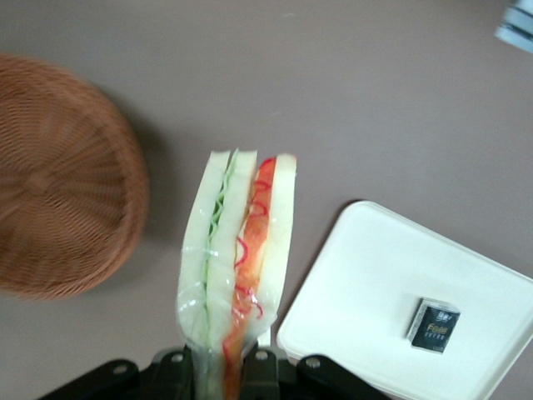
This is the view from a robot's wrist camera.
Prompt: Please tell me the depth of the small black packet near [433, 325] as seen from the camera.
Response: about 48.5 centimetres

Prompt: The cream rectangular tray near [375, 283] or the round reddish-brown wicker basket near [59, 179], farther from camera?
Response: the cream rectangular tray

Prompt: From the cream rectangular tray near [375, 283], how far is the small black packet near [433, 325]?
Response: about 10.9 centimetres

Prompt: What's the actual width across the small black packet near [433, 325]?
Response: about 6.0 centimetres

